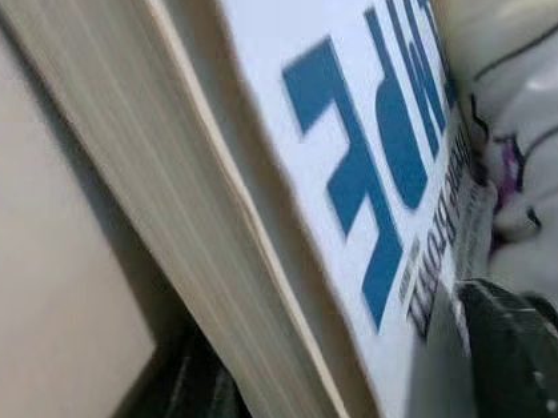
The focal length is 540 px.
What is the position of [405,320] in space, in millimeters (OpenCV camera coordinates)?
(21, 19, 89)

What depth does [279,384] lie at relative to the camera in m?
0.076

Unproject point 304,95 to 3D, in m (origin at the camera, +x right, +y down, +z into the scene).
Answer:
(0.003, -0.016, 0.075)

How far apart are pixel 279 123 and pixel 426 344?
5.2cm

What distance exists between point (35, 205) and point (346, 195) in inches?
1.64

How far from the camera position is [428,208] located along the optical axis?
11.2 centimetres

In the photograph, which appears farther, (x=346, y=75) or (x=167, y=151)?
(x=346, y=75)

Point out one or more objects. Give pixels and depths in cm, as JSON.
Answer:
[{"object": "book", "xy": [294, 176], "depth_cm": 6.8}]

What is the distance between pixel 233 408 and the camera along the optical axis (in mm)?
76

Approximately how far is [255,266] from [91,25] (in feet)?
0.110

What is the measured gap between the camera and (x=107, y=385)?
7.5 cm

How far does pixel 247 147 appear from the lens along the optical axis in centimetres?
6.6

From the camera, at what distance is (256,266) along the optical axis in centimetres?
6.9

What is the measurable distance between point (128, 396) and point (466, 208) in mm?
90

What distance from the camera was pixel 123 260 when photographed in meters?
0.079

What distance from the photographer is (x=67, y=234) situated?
0.073 meters
